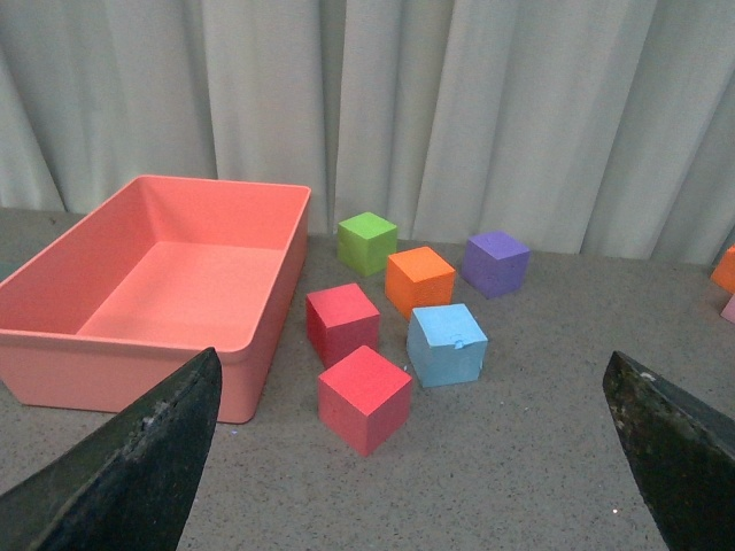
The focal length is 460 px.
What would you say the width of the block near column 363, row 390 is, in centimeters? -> 7.9 cm.
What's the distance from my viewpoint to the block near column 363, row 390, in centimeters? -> 38.1 cm.
